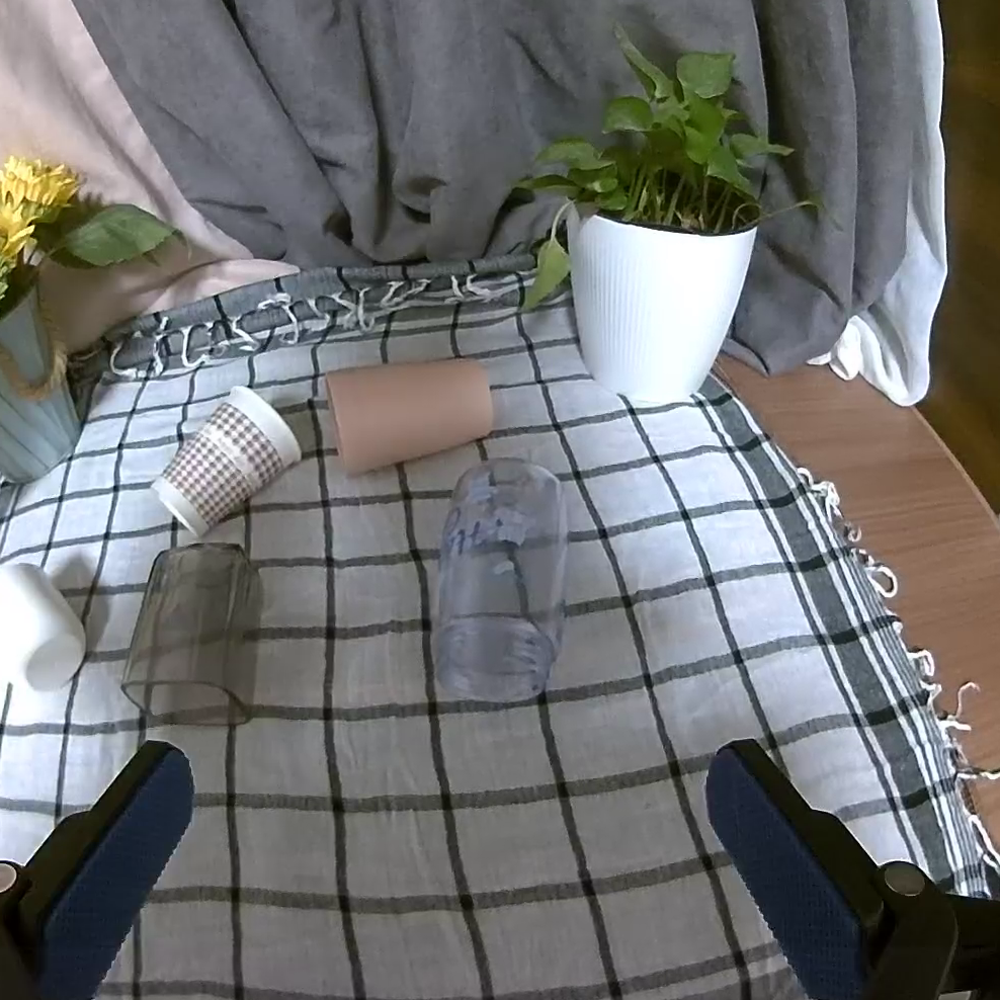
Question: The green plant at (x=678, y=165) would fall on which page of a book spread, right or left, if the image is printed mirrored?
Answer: left

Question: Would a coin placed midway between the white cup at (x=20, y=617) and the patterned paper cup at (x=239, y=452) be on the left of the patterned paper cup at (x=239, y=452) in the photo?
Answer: yes

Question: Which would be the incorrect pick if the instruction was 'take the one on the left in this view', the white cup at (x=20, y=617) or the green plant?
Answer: the green plant

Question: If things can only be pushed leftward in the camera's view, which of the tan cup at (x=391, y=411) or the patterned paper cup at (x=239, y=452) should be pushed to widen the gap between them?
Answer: the patterned paper cup

